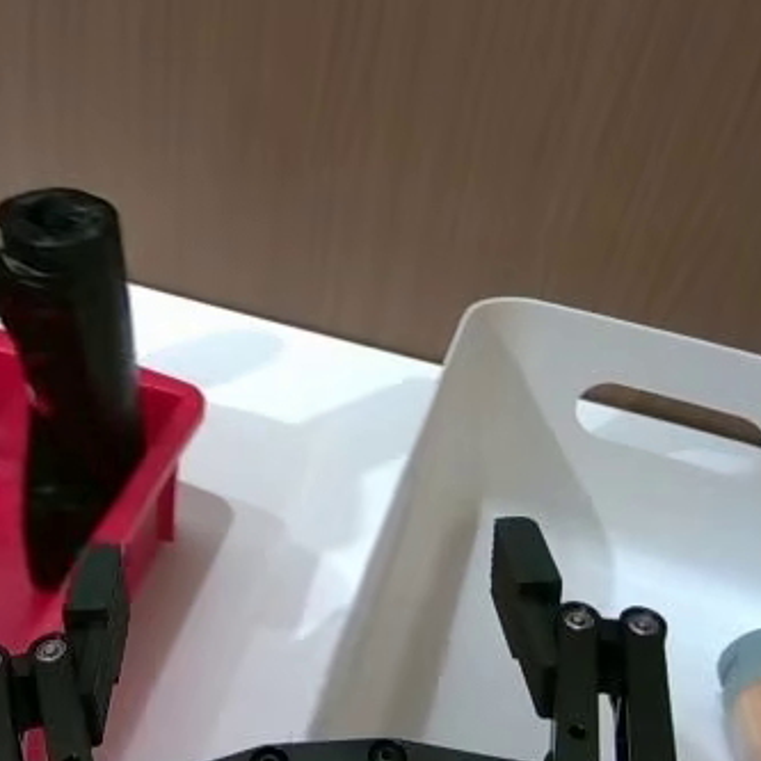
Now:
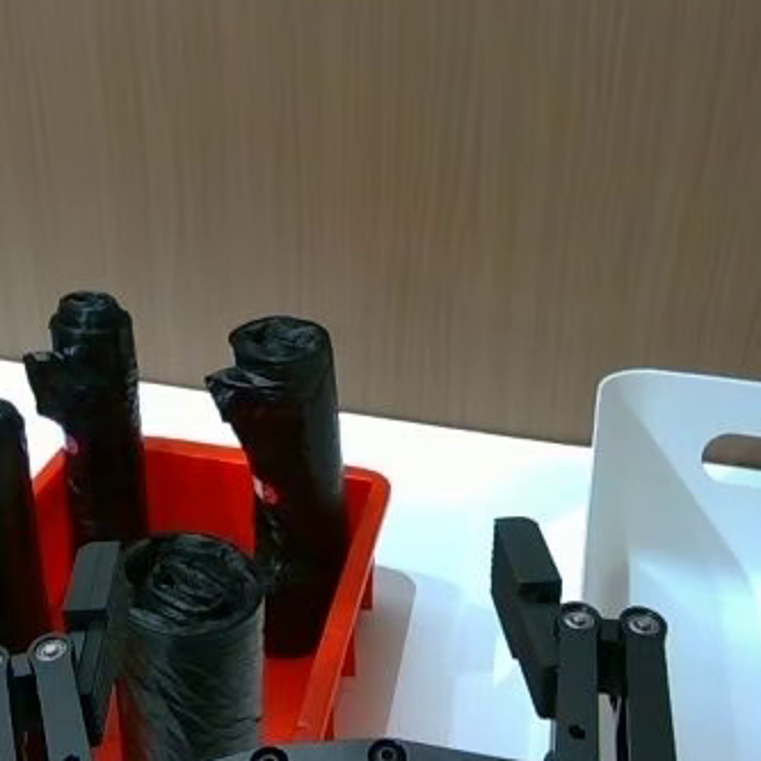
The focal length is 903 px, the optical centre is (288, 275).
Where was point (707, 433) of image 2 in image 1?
[588, 379]
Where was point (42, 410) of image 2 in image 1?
out of view
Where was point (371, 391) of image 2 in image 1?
[238, 283]
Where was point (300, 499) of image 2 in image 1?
[76, 413]
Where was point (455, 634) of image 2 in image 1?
[266, 576]
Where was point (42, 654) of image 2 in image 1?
on the gripper
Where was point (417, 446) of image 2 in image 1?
[279, 351]
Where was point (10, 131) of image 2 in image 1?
out of view
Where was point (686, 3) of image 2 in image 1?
out of view
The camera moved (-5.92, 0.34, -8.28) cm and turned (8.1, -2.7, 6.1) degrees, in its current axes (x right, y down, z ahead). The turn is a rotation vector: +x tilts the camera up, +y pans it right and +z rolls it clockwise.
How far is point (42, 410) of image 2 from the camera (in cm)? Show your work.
In image 1: out of view, so can't triangulate
Estimated depth: about 43.1 cm
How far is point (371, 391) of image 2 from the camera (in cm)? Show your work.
In image 1: (238, 283)
Lens distortion: small
Without the rotation = (238, 283) rotated by (-8.1, 2.7, -6.1) degrees = (288, 414)
Disparity in x = 288 - 371 = -83 px
Pixels from centre = 288 - 288 = 0 px
Depth = (focal length * move right - pixels from centre * move ahead) / disparity = (903 * (-5.92) - 0 * (-8.28)) / (-83) = (-5345.76 - 0) / (-83) = -5345.76 / (-83) = 64.4 cm
